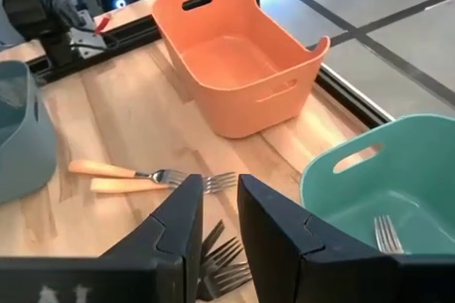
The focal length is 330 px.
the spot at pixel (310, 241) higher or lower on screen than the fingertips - lower
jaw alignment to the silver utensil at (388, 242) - right: 0.200 m, down: 0.176 m
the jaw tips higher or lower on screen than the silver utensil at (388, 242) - higher
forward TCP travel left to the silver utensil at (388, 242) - 0.191 m
